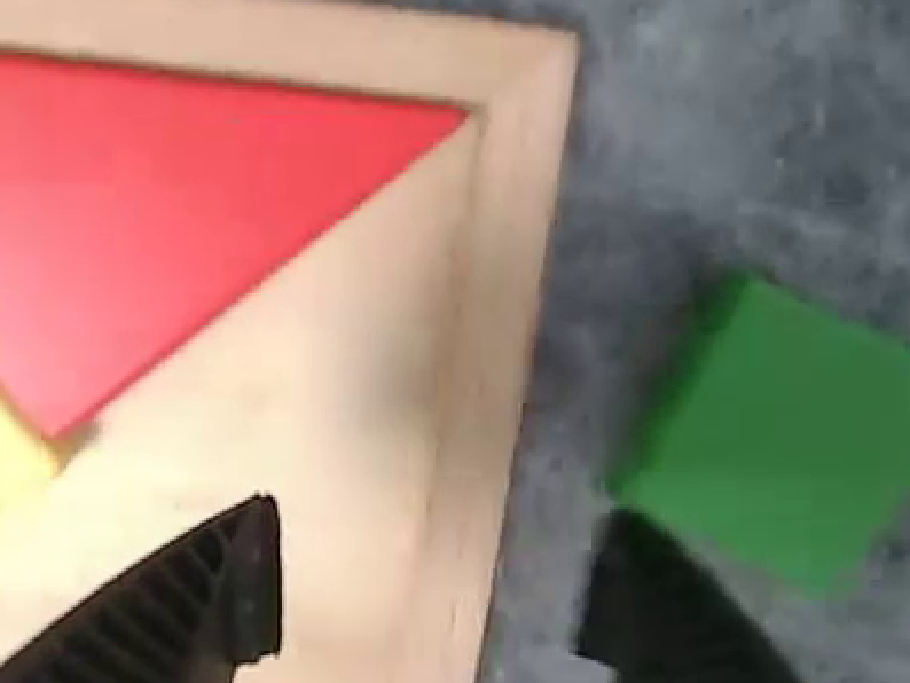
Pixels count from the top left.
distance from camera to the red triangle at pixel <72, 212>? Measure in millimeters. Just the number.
147

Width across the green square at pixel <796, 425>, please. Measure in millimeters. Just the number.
37

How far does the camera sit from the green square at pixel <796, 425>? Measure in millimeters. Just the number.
146

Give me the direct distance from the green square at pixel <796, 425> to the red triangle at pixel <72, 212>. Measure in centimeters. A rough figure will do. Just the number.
11

